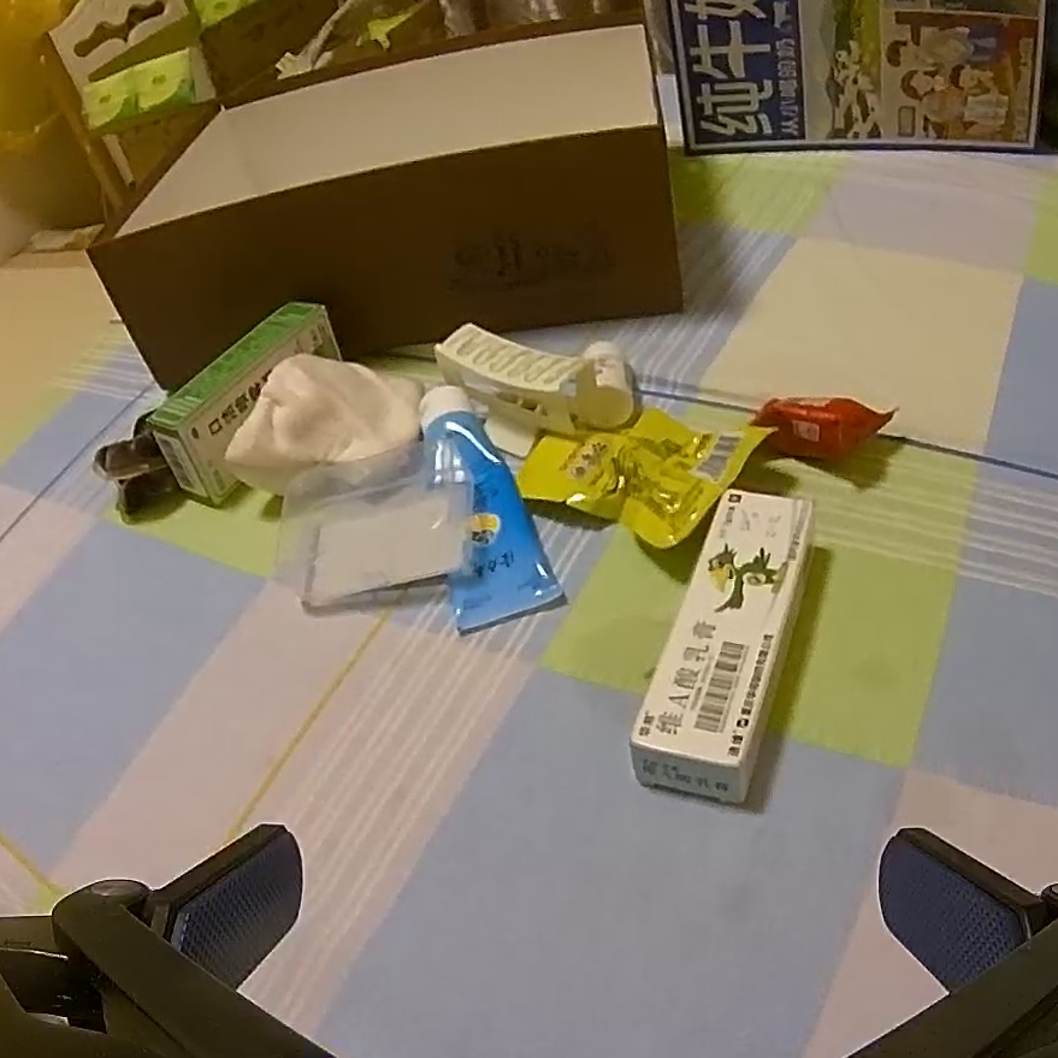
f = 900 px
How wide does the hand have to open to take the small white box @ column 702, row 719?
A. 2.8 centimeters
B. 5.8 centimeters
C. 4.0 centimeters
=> C
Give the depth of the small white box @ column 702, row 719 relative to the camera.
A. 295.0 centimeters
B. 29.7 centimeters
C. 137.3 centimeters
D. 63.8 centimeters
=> B
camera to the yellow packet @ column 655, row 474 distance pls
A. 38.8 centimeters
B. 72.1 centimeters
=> A
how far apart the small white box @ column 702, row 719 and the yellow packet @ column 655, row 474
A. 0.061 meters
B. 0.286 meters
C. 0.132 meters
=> C
